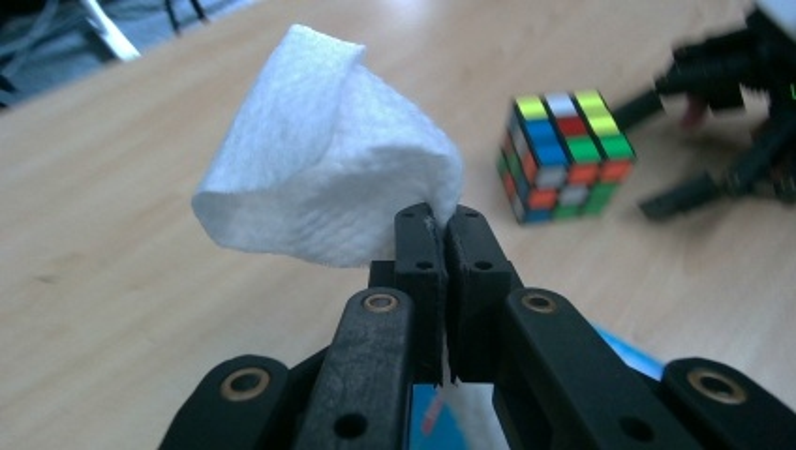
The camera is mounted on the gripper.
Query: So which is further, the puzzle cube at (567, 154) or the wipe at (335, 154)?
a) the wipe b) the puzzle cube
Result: b) the puzzle cube
